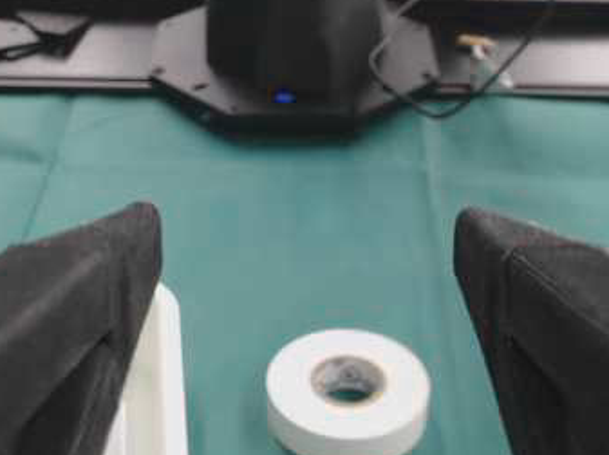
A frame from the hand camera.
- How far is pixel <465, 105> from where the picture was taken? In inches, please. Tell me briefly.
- The camera sees pixel <465, 105> at a depth of 32 in.
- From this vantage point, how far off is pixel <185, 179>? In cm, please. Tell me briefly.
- In camera coordinates, pixel <185, 179> has a depth of 73 cm.
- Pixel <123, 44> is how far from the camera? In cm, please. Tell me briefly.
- The distance from the camera to pixel <123, 44> is 90 cm.
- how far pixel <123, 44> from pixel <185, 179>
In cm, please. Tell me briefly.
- Taking depth into account, pixel <123, 44> and pixel <185, 179> are 21 cm apart.
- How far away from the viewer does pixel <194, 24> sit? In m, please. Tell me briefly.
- The distance between the lens and pixel <194, 24> is 0.89 m.
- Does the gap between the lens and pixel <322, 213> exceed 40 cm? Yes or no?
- Yes
